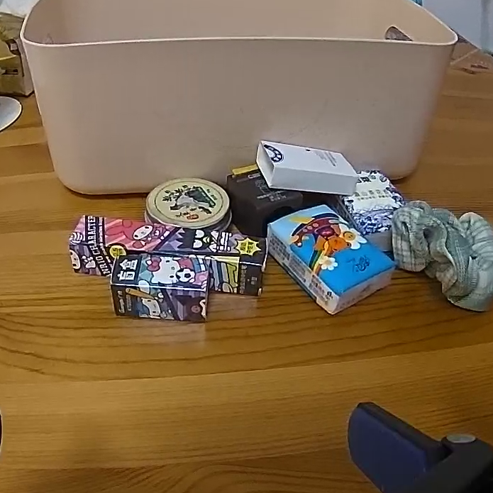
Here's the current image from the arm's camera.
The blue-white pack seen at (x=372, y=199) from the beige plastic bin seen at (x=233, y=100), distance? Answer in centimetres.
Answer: about 11.0 cm
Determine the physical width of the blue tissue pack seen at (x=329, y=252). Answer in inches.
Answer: about 2.7 in
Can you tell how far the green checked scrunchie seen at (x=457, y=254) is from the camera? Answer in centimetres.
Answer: about 25.9 cm
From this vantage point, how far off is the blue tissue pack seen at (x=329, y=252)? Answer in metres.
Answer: about 0.289 m
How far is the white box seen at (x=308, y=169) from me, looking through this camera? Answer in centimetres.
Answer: about 31.1 cm
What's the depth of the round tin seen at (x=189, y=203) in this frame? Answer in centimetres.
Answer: about 32.7 cm
